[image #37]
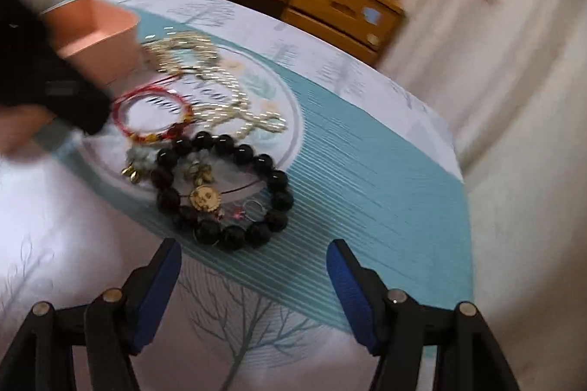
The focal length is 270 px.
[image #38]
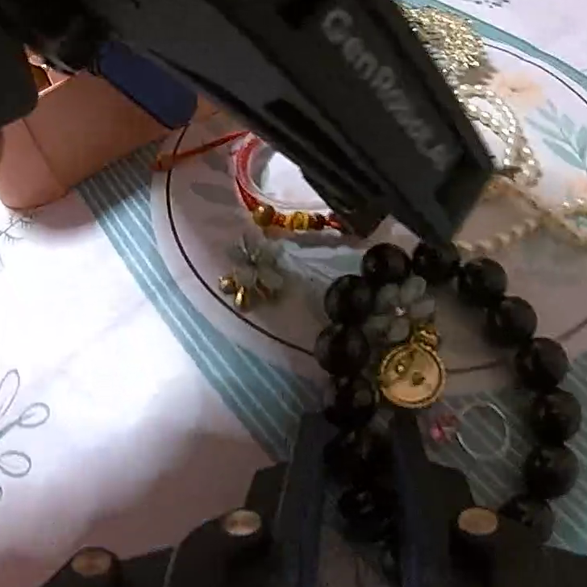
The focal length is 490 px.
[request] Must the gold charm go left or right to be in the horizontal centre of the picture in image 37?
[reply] right
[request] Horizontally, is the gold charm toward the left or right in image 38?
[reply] right
